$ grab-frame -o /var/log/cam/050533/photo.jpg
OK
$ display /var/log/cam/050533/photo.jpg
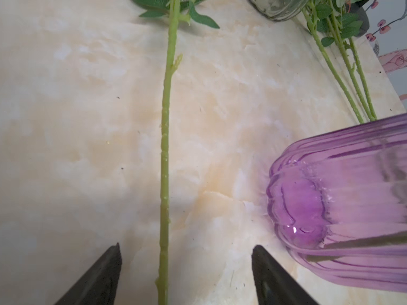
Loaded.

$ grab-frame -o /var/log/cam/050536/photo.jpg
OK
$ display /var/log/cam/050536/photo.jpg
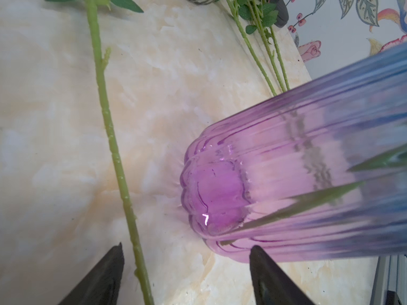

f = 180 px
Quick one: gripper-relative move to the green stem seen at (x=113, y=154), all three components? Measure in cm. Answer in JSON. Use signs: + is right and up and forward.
{"right_cm": -5.2, "up_cm": 3.1, "forward_cm": 5.2}
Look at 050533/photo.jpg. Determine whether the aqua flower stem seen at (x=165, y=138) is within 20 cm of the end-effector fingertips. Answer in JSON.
{"estimate": true}
